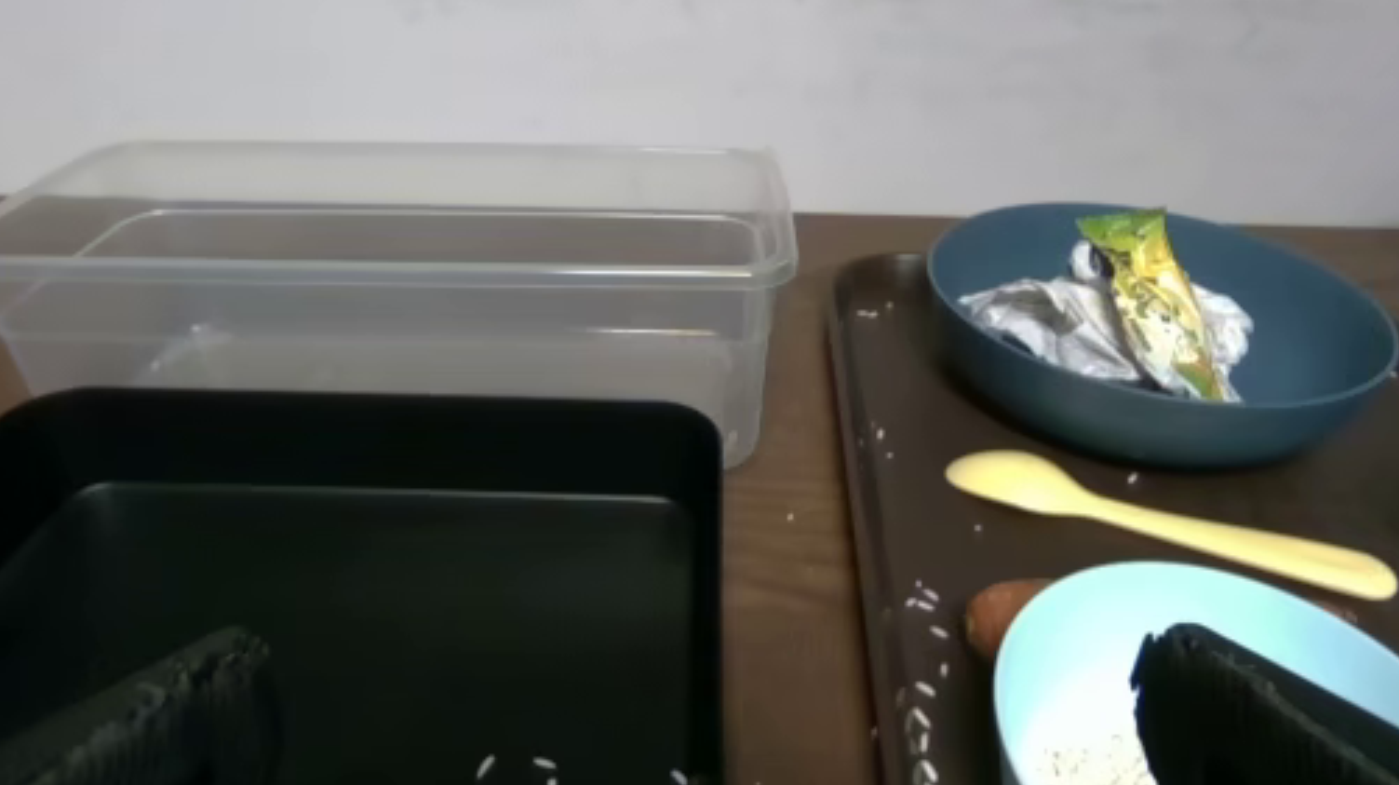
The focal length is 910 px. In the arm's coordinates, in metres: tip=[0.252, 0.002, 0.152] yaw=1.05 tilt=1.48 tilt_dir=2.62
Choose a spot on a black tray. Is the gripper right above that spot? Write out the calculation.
Black tray: at (548, 775)
Going straight down, the gripper lands: below the picture
Error right in the picture ~ -0.039 m
Error up in the picture ~ 0.095 m
Picture right, in the arm's axes = (cos(yaw), sin(yaw)) = (cos(1.05), sin(1.05)) = (0.498, 0.867)
Picture up, in the arm's axes = (-sin(yaw), cos(yaw)) = (-0.867, 0.498)
Move = error right * picture right + error up * picture up = -0.039 * (0.498, 0.867) + 0.095 * (-0.867, 0.498) = (-0.102, 0.013) m
Target = tip + move = (0.252, 0.002) + (-0.102, 0.013) = (0.150, 0.015) m
Distance to move = sqrt((-0.102)**2 + 0.013**2) = 0.103 m
Lined up (within 0.02 m)? 0.103 >= 0.02, so no
